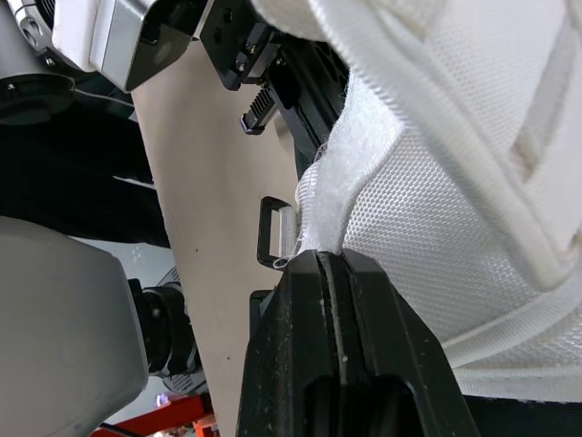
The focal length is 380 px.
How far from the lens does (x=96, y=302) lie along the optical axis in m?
0.28

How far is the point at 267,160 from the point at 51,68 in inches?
5.82

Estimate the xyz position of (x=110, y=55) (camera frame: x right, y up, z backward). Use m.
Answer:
(-0.060, 0.054, -0.124)

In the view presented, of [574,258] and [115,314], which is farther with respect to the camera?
[115,314]

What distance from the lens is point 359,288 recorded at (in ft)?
0.23

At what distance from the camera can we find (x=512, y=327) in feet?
0.29

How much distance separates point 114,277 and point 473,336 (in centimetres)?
29.0

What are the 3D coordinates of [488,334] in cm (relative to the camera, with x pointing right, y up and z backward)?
(4.9, -2.9, -9.1)

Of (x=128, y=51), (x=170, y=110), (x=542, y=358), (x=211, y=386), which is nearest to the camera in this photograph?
(x=542, y=358)

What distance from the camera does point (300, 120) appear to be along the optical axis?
14.7cm

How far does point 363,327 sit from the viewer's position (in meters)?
0.06

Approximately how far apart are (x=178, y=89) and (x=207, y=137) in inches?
2.47

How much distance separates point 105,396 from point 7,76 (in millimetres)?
216

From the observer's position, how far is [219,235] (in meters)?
0.25

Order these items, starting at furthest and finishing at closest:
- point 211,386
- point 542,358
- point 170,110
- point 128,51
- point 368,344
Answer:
point 170,110 > point 211,386 > point 128,51 > point 542,358 > point 368,344

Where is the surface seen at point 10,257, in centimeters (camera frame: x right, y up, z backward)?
(-19.3, -2.7, -25.6)

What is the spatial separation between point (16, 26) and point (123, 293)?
19.7 centimetres

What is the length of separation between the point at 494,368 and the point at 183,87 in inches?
11.00

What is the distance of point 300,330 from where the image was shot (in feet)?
0.20

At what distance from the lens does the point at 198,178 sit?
26.8cm

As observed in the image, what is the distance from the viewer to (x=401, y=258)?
0.11 meters

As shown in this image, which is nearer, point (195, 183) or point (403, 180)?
point (403, 180)
